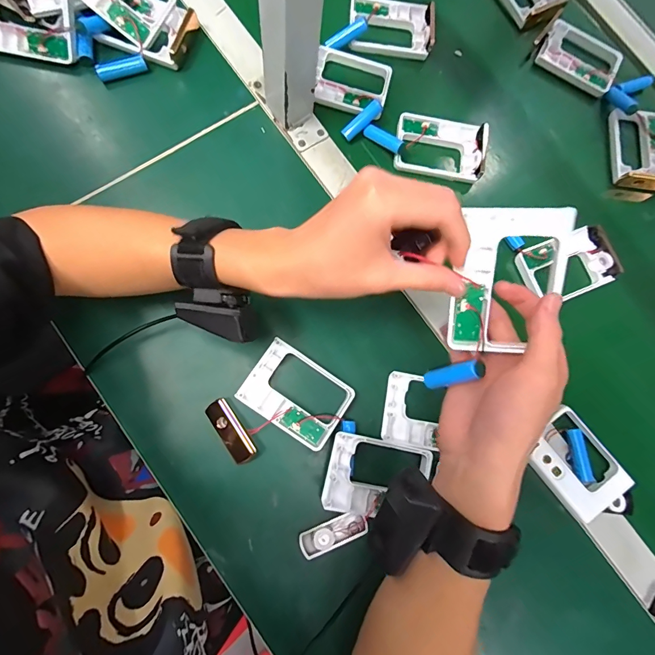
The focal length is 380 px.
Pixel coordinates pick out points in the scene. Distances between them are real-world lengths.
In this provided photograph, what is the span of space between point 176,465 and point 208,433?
3.9 cm

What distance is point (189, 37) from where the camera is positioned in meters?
0.428

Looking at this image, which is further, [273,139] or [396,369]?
[273,139]

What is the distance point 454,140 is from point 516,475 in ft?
1.220

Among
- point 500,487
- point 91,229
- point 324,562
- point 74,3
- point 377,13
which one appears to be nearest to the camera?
point 500,487

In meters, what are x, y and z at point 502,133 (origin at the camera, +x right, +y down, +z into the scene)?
(0.230, -0.256, 0.505)

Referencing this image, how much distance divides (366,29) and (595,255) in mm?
368

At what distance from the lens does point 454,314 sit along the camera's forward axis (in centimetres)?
26.3

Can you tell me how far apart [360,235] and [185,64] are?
0.361 meters

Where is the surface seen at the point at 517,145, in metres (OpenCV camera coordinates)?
(0.250, -0.240, 0.506)

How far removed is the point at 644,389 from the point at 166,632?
0.811 m

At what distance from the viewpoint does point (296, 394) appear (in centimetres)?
37.6

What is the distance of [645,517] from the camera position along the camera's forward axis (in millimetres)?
534

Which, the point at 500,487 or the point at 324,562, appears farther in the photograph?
the point at 324,562

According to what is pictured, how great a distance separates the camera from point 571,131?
19.36 inches

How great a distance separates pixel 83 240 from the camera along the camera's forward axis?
29.1 centimetres

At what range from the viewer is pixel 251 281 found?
26.5cm

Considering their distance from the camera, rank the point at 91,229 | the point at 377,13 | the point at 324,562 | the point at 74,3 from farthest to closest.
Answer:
the point at 377,13, the point at 74,3, the point at 324,562, the point at 91,229

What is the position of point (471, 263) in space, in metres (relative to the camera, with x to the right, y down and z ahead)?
(0.095, -0.042, 0.252)

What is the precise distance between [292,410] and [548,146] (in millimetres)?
467

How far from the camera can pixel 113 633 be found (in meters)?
0.257

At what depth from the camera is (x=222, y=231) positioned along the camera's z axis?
0.279 m
